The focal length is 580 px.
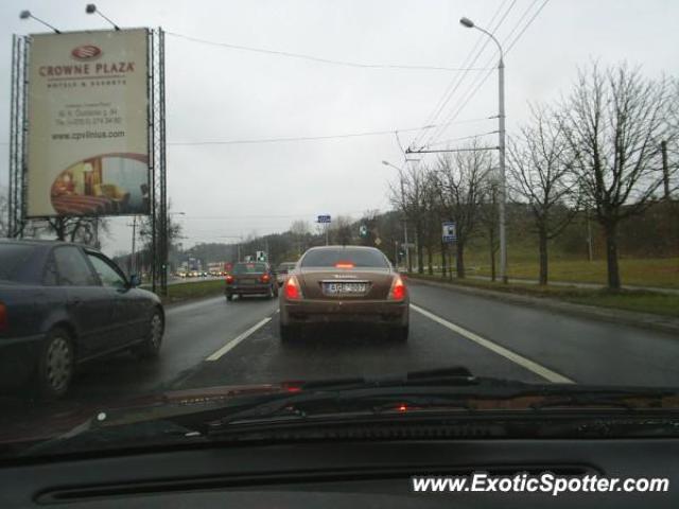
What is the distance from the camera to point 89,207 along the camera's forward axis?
21.2 meters

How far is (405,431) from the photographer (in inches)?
88.9

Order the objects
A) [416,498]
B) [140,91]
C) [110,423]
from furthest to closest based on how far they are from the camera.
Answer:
[140,91] → [110,423] → [416,498]

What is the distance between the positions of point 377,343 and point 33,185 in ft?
56.7

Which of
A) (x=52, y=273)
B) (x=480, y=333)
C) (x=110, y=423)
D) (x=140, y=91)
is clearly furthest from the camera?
(x=140, y=91)

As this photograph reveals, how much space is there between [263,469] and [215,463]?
0.19 metres

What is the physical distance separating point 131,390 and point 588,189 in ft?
52.8

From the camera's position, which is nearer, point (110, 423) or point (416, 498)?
point (416, 498)

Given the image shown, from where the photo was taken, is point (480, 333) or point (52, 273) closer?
point (52, 273)

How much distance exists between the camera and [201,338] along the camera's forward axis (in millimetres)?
9875

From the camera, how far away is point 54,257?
563cm

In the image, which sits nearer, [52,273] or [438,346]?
[52,273]

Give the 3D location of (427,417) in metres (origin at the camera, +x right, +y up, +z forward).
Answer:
(0.36, -0.67, 2.39)

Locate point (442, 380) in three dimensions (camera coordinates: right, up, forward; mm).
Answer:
(601, -731, 3395)

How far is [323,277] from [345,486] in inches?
250

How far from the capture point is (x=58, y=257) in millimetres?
5746

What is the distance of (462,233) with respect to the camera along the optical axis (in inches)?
1407

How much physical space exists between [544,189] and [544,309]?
7.53 meters

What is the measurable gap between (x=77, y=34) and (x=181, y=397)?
69.0 feet

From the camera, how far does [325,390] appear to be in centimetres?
321

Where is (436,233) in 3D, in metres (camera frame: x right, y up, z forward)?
(7.08, 1.51, 42.59)

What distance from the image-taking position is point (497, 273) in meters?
50.2

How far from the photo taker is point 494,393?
291 centimetres
